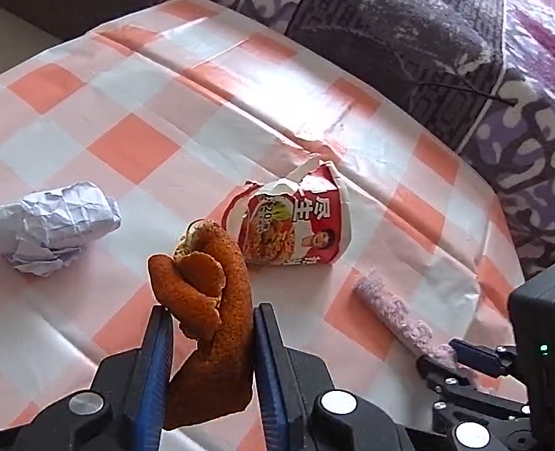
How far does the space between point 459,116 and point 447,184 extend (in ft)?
0.37

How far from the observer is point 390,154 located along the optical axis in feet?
1.41

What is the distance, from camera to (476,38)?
1.610 ft

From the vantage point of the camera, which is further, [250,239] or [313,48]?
[313,48]

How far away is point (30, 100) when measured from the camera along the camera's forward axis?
1.097 feet

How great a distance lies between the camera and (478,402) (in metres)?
0.23

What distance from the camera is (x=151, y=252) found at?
29.7 cm

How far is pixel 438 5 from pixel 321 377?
1.878ft

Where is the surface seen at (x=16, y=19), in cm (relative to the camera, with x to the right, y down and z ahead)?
(-57.7, -47.0, 78.8)

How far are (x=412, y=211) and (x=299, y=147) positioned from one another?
117mm

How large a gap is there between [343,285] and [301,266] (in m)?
0.04

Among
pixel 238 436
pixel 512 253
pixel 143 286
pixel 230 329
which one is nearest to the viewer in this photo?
pixel 230 329

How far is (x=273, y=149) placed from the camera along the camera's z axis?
1.231 ft

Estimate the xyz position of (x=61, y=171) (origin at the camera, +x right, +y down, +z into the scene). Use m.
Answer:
(-0.165, -0.041, 0.308)

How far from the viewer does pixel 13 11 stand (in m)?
0.77

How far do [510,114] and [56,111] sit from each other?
19.68 inches

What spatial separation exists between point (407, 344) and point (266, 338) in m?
0.24

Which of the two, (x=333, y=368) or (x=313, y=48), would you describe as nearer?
(x=333, y=368)

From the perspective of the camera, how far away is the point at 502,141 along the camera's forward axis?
0.49m

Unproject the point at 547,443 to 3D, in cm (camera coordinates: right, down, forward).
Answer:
(13.7, 10.6, 16.8)

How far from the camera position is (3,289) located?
24.5 centimetres

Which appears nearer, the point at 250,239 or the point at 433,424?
the point at 433,424

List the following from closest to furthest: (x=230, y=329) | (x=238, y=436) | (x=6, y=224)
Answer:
(x=230, y=329) → (x=6, y=224) → (x=238, y=436)
